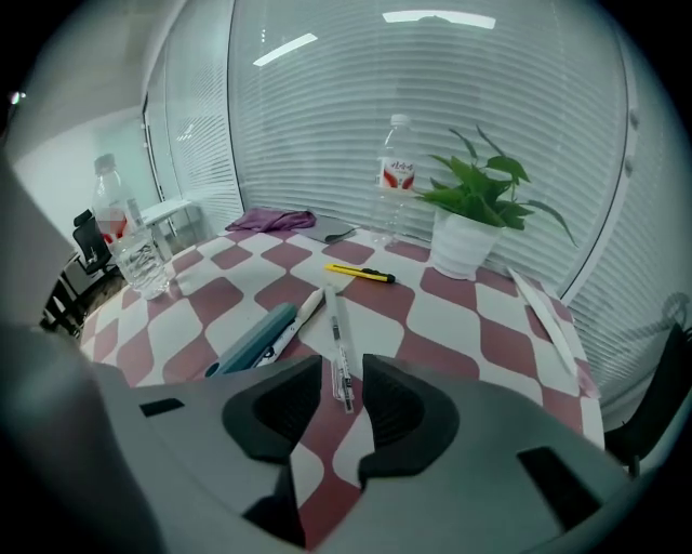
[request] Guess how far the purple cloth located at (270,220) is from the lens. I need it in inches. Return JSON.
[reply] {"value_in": 14.2}
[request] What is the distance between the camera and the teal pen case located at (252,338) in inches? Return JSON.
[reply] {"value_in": 5.0}
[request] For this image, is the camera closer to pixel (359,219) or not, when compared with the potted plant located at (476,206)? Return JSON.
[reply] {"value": false}
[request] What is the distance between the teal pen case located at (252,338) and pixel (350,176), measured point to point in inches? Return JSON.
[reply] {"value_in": 15.6}
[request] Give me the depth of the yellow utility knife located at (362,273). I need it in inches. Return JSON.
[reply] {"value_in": 8.9}
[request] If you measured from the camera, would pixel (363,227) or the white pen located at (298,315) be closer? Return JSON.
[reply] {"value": "white pen located at (298,315)"}
